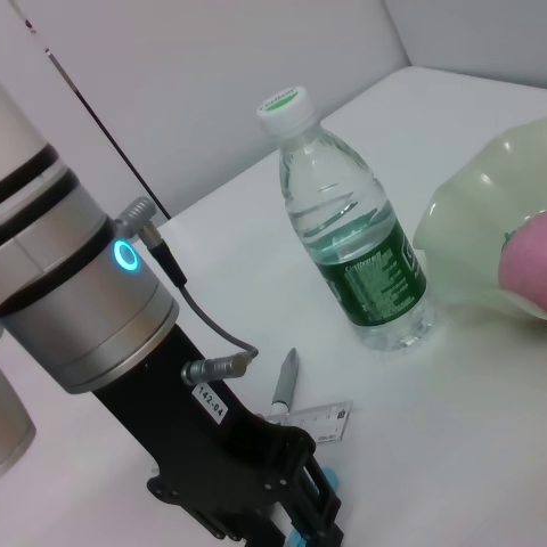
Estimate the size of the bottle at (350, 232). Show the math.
Real size ≈ 17.9 cm
Edge pixels: (280, 92), (407, 346)
Size in pixels = sqrt((407 - 280)^2 + (346 - 92)^2) = 284 px
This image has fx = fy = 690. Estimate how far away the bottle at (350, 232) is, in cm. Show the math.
Depth = focal length * real size / size in pixels = 690 * 17.9 / 284 = 43.5 cm
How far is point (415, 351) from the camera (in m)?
0.448
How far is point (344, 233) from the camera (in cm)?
40.4
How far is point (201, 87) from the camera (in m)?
0.803
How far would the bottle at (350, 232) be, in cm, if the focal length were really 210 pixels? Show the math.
Depth = focal length * real size / size in pixels = 210 * 17.9 / 284 = 13.2 cm
